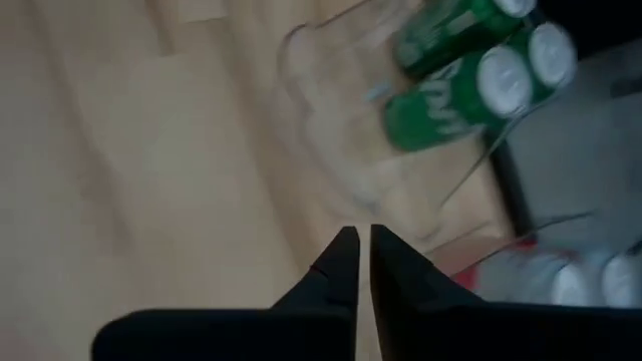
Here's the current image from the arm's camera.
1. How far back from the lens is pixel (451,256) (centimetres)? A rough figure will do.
36 cm
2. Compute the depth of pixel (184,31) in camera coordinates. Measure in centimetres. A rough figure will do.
28 cm
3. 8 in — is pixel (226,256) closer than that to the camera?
No
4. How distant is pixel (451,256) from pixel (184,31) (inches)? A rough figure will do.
14 in
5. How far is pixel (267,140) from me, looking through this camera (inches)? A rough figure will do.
12 in
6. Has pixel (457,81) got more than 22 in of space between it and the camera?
No
